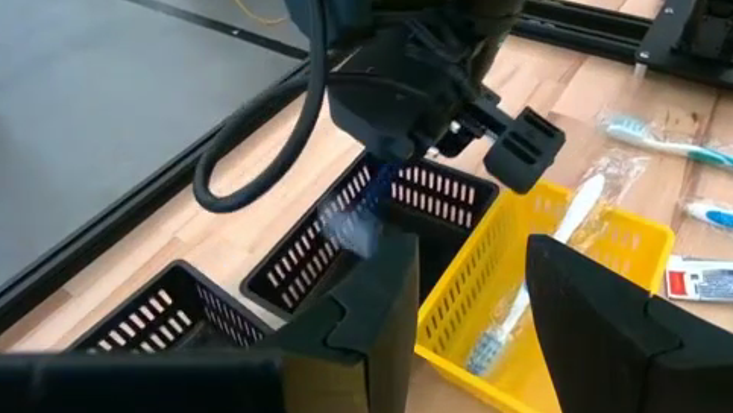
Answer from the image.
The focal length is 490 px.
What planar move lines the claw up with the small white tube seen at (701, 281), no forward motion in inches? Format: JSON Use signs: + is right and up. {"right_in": 7.1, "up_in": -5.2}
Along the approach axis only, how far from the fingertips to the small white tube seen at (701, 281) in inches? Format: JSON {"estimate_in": 8.0}
